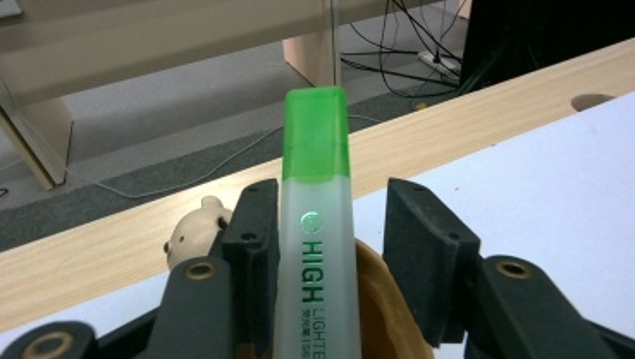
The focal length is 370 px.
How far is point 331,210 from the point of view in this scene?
10.3 centimetres

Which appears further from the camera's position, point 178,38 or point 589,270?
point 178,38

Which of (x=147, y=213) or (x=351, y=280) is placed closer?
(x=351, y=280)

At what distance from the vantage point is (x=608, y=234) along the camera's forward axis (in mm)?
220

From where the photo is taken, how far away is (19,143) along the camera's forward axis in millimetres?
1292

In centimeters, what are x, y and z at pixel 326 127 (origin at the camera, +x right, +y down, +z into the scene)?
(0.3, -1.7, 12.7)

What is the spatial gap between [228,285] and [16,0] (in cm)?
148.5

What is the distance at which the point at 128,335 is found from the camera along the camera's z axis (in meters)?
0.062

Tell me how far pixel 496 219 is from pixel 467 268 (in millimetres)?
179

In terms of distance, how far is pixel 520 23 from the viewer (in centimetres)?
121.6

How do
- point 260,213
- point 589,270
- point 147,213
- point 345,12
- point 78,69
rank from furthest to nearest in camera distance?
point 345,12, point 78,69, point 147,213, point 589,270, point 260,213

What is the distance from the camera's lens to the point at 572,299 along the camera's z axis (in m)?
0.190

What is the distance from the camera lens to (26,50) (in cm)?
118.0

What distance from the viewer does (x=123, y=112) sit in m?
1.874

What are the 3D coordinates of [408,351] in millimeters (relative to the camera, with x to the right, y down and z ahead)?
(24, 45, 97)

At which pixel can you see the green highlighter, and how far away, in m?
[317,261], 0.094 m

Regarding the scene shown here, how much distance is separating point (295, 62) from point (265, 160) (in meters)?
0.740

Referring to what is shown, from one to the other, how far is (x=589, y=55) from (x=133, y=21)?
51.39 inches
